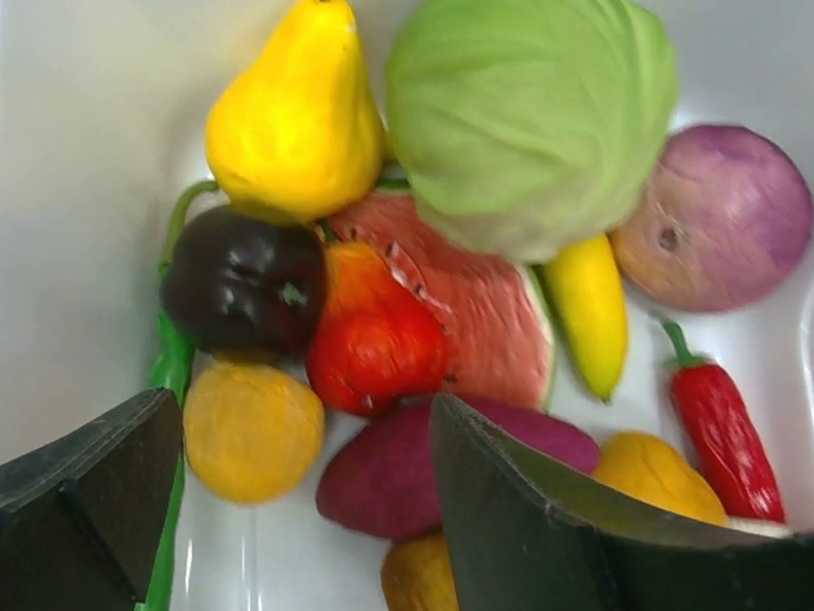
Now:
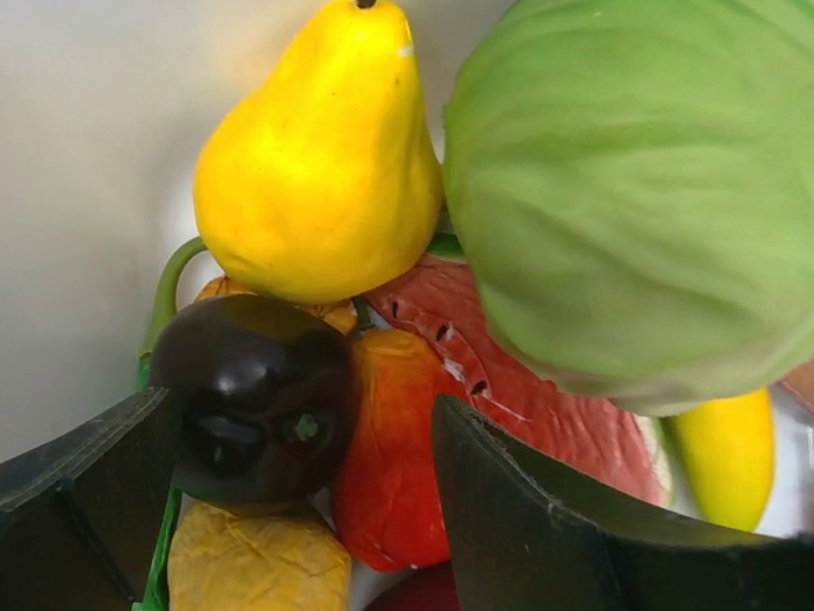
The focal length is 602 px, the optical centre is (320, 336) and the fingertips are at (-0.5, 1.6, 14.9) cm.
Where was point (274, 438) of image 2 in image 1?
[267, 296]
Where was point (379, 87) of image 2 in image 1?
[333, 51]
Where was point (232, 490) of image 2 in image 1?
[238, 334]
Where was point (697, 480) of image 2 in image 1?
[575, 345]
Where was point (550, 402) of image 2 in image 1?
[469, 293]
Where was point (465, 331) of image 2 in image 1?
[406, 246]
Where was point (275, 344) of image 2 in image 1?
[270, 227]
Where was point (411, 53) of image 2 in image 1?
[354, 31]
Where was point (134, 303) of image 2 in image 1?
[153, 233]
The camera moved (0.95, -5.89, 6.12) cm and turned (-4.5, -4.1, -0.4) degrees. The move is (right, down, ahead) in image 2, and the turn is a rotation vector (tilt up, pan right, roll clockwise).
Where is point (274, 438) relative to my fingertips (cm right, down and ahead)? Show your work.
Match in image 1: (267, 296)
Lens distortion: small
With the camera's turn undone = (267, 296) rotated by (4.5, 4.1, 0.4) degrees = (310, 248)
Shift in y = 248 - 438 = -190 px
Pixels from centre = 248 - 336 = -88 px
Depth = (focal length × move down - pixels from centre × move ahead) / shift = (602 × (-5.89) - (-88) × 6.12) / (-190) = (-3545.78 - (-538.56)) / (-190) = -3007.22 / (-190) = 15.8 cm
Right of the camera = (x - centre x) × depth / focal length = (274 - 320) × 15.8 / 602 = -1.2 cm
Down from the camera = (y - centre y) × depth / focal length = (438 - 336) × 15.8 / 602 = 2.7 cm
From the fingertips = (right, down, depth) - fingertips = (-1.2, 2.7, 15.8) - (-0.5, 1.6, 14.9) = (-0.7, 1.1, 0.9) cm
Between the fingers? maybe
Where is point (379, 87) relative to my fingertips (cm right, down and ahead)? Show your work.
Match in image 1: (333, 51)
Lens distortion: small
With the camera's turn undone = (333, 51) rotated by (4.5, 4.1, 0.4) degrees = (380, -10)
Shift in y = -10 - 87 = -97 px
Pixels from centre = -10 - 336 = -346 px
Depth = (focal length × move down - pixels from centre × move ahead) / shift = (602 × (-5.89) - (-346) × 6.12) / (-97) = (-3545.78 - (-2117.52)) / (-97) = -1428.26 / (-97) = 14.7 cm
Right of the camera = (x - centre x) × depth / focal length = (379 - 320) × 14.7 / 602 = 1.4 cm
Down from the camera = (y - centre y) × depth / focal length = (87 - 336) × 14.7 / 602 = -6.1 cm
From the fingertips = (right, down, depth) - fingertips = (1.4, -6.1, 14.7) - (-0.5, 1.6, 14.9) = (1.9, -7.7, -0.2) cm
Between the fingers? no
